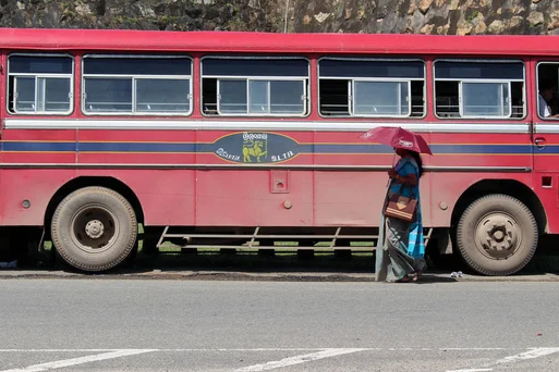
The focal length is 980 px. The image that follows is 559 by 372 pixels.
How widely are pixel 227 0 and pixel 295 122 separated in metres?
11.3

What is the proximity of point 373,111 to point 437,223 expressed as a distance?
1.66 metres

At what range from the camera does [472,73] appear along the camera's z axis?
12.7m

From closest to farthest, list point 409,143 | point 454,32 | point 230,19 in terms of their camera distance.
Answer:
point 409,143 < point 454,32 < point 230,19

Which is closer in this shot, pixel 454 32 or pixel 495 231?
pixel 495 231

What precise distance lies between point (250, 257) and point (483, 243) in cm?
362

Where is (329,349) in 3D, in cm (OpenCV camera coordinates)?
(37, 121, 721)

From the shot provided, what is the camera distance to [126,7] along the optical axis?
868 inches

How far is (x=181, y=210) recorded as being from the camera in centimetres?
1247

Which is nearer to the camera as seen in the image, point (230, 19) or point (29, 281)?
point (29, 281)

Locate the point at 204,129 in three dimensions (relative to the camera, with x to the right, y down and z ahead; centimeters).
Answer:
(-96, -72, 1250)

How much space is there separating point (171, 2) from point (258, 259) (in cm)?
995

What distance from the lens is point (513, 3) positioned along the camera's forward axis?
17.7m

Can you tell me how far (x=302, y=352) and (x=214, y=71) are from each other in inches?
244

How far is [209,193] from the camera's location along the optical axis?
1251 centimetres

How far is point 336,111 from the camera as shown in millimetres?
12608

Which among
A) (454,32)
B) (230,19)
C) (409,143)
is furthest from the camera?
(230,19)

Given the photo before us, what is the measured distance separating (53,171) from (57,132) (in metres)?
0.50

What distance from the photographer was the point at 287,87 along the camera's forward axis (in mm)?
12604

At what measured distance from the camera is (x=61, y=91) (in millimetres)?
12462

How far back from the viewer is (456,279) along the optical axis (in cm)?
1239

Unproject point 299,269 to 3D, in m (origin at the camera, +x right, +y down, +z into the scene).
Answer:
(0.27, 1.13, 13.32)
